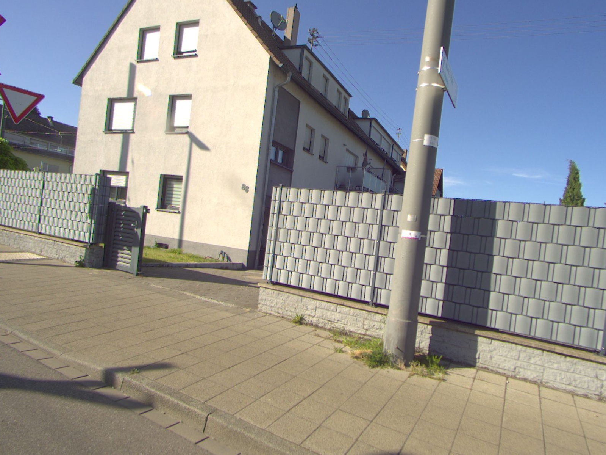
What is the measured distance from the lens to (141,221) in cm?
781

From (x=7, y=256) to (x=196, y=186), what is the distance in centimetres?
623

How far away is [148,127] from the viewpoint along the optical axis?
598 inches

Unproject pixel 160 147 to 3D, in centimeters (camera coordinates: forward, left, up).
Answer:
(1484, 547, 295)

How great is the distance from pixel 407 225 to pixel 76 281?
6.13 metres

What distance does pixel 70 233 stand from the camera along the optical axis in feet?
28.5

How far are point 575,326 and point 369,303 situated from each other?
2.31 metres

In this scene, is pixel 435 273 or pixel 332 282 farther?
pixel 332 282

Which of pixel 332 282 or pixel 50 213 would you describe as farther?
pixel 50 213

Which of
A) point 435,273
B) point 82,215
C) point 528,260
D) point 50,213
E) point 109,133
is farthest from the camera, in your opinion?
point 109,133

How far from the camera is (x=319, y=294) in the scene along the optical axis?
17.9 feet

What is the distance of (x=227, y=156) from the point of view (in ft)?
43.7

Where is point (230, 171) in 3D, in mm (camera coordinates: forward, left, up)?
(13281, 2511, 1883)

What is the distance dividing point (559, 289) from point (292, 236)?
3463 mm

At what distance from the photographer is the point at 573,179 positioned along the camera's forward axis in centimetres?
1677

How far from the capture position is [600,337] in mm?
3619

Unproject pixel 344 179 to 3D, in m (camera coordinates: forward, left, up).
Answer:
(18.61, -2.07, 2.30)

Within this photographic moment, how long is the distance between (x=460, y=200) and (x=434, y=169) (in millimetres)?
610

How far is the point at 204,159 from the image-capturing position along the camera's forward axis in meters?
13.9

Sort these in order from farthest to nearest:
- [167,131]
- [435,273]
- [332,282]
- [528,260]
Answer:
[167,131] → [332,282] → [435,273] → [528,260]

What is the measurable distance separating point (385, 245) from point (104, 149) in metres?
15.2

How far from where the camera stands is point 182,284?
293 inches

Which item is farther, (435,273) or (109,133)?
(109,133)
